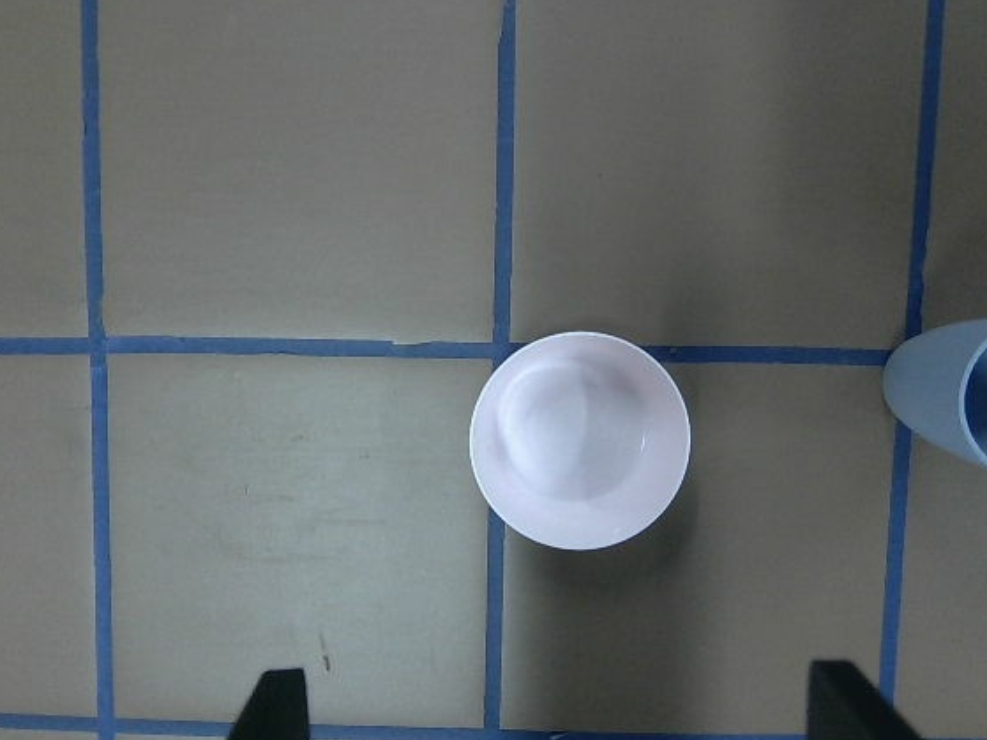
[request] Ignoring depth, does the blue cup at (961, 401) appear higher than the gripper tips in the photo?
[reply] yes
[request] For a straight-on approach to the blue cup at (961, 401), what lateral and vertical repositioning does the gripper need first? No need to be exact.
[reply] right 21 cm, then up 3 cm
